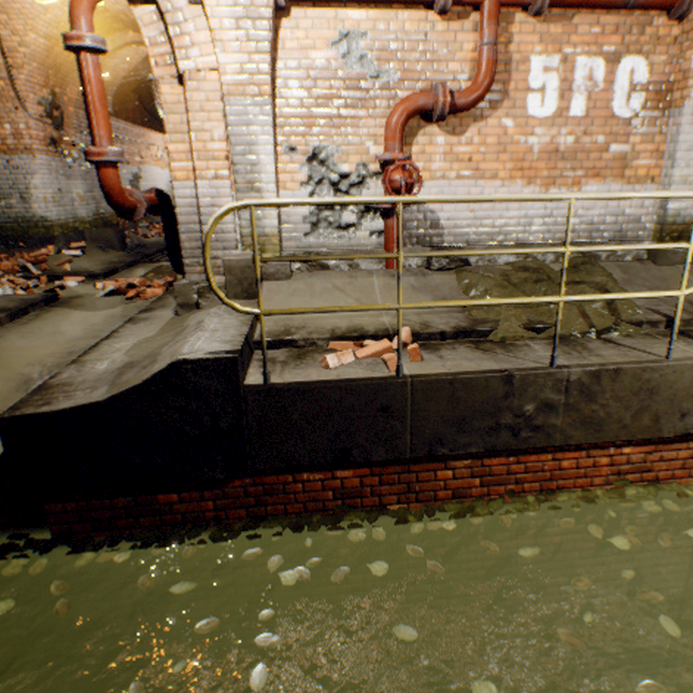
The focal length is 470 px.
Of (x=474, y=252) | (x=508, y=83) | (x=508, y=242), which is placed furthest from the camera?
(x=508, y=242)

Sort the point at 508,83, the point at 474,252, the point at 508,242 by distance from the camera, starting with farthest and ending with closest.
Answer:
the point at 508,242 → the point at 508,83 → the point at 474,252

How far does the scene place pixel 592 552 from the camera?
14.3ft

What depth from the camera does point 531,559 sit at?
431cm

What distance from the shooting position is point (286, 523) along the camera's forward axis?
12.8 feet

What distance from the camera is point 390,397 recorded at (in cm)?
360

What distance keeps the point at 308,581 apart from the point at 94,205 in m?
11.4

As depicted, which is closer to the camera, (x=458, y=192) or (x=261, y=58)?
(x=261, y=58)

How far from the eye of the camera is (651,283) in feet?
17.4

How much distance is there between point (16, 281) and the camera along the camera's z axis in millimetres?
8567

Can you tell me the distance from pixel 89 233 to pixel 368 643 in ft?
35.2

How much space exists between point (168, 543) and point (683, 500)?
178 inches

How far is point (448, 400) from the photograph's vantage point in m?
3.64

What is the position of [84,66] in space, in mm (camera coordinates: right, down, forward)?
(-2491, -2678, 4567)

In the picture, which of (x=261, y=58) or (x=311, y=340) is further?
(x=261, y=58)

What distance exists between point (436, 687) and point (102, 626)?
10.5 feet

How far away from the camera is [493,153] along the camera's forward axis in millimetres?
5265

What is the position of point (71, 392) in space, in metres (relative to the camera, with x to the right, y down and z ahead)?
(-2.08, 0.34, 3.69)

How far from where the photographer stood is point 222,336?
380 centimetres

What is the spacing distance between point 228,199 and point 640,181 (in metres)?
4.85

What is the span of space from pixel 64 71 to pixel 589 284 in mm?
11027

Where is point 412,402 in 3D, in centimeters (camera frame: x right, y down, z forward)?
(52, 43, 362)
